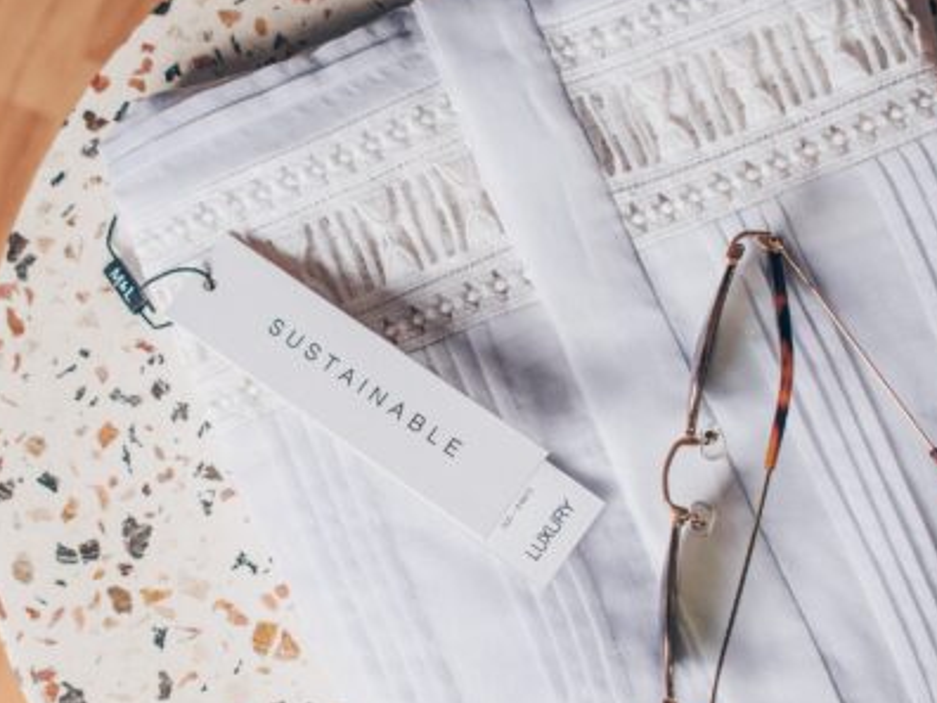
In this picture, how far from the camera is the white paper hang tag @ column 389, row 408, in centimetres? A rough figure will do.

47 centimetres, roughly.

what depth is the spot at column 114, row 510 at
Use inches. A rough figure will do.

Maybe 21 inches.

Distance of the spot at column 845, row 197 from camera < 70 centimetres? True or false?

True.

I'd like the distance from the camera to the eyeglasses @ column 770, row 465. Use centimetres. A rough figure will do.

I'd estimate 47 centimetres.

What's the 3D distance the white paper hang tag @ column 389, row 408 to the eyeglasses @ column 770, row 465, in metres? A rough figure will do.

Around 0.10 metres, point to point.

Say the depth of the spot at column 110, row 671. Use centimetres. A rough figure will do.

It's roughly 52 centimetres from the lens.

